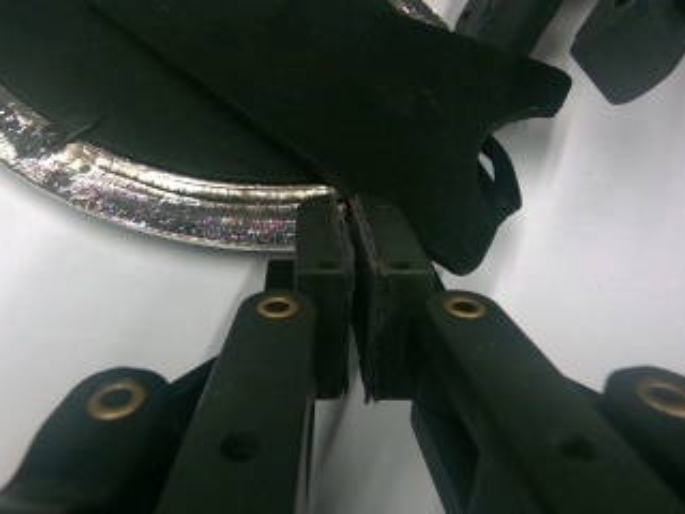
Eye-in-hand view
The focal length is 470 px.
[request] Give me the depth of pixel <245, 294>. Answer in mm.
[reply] Approx. 106 millimetres.
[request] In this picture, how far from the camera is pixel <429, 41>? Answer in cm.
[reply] Approx. 11.7 centimetres.
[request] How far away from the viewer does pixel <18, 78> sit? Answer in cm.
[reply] Approx. 11.5 centimetres.
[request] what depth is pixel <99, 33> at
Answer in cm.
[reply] Approx. 12.3 centimetres.
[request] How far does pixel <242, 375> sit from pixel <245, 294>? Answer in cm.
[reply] Approx. 5.0 centimetres.
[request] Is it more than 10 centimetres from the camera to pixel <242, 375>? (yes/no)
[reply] No.
